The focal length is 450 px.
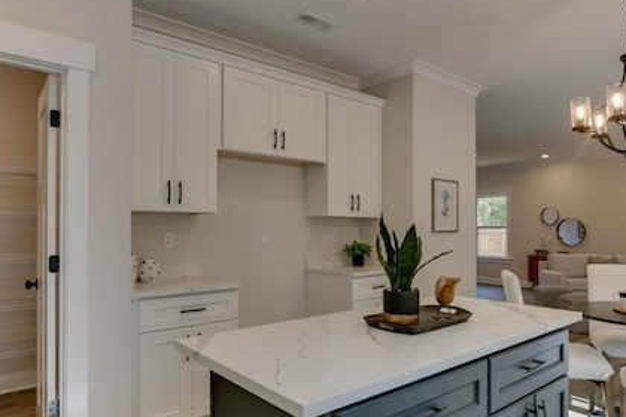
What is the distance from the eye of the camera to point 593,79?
4.17 metres

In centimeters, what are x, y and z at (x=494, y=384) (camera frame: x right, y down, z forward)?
(61, 60, 146)

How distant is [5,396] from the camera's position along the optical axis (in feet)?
11.7

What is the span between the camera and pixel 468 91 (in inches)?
175

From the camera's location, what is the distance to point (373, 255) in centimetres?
416

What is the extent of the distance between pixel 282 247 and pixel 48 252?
1.88 metres

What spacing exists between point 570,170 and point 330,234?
6840 mm

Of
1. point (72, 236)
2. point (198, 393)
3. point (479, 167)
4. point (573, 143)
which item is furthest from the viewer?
point (479, 167)

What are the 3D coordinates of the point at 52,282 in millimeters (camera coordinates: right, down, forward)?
(-1299, 376, 2364)

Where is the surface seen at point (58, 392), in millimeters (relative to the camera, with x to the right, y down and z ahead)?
(-1272, 932, 2347)

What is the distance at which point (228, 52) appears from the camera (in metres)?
3.54

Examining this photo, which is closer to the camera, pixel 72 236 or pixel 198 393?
pixel 72 236

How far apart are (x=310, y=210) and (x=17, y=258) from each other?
7.69 ft

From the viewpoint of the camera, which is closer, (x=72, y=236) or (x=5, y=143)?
(x=72, y=236)

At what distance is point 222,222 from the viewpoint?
3.59 m

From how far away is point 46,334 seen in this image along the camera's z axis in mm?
2439

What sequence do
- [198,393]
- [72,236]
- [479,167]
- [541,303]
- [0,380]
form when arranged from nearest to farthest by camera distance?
[72,236]
[198,393]
[0,380]
[541,303]
[479,167]

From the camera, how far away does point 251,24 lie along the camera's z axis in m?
3.30

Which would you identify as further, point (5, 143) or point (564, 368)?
point (5, 143)

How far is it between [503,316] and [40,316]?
94.3 inches

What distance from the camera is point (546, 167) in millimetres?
9122

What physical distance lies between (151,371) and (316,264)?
1790 millimetres

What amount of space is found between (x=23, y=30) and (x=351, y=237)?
117 inches
